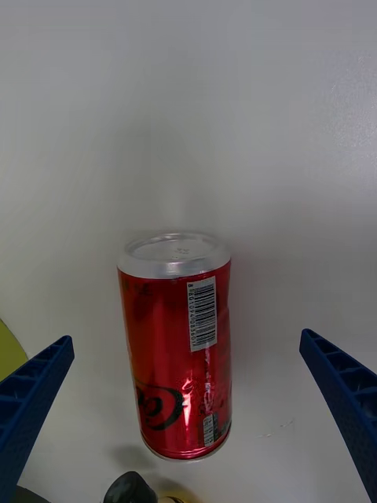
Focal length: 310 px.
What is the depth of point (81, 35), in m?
0.151
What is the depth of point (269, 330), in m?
0.172
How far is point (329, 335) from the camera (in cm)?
16.3
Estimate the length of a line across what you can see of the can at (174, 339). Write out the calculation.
Physical span ≈ 11.6 cm
Edge pixels: (173, 231), (176, 460)
Span in the image = √((176 − 173)² + (460 − 231)²) = 229 px
